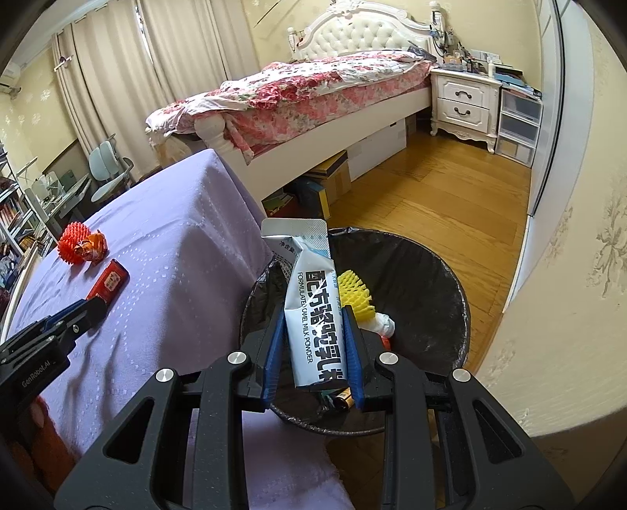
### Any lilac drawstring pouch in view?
no

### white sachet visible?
yes

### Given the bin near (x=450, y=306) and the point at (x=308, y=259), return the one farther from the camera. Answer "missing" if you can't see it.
bin near (x=450, y=306)

